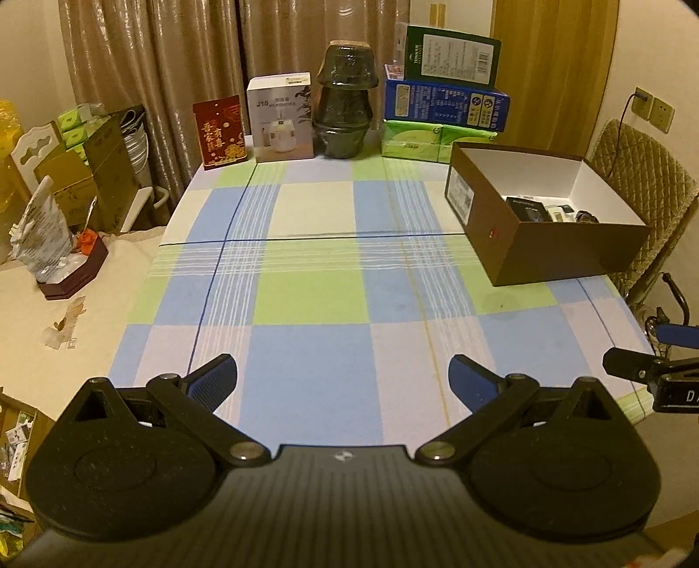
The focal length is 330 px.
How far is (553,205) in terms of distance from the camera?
0.60 metres

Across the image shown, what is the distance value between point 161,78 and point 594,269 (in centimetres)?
186.0

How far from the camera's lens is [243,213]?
22.07 inches

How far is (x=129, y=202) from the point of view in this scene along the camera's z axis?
3.897 ft

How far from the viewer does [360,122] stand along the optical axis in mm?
632

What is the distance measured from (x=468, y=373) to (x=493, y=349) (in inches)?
11.52

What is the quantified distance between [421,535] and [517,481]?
0.86 inches

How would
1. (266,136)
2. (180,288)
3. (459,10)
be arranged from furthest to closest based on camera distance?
1. (459,10)
2. (266,136)
3. (180,288)

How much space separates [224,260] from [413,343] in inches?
11.97

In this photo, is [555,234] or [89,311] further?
[89,311]

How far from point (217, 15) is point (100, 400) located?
66.82 inches

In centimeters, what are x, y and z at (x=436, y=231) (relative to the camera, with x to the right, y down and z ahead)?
(15.8, -7.7, 52.8)

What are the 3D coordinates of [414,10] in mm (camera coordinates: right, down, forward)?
(322, -1189, 1063)

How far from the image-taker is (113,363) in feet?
1.11

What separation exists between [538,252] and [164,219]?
175.2cm

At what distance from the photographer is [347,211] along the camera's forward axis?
565mm

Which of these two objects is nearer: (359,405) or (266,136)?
(359,405)

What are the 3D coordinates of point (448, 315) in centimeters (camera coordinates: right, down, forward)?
(13.8, 5.0, 40.4)

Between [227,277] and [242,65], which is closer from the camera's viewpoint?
[227,277]

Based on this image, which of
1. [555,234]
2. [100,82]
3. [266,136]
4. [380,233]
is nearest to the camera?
[555,234]

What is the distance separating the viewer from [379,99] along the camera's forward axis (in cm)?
64.3

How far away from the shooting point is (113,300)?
0.77 m

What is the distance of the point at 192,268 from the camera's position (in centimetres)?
46.6
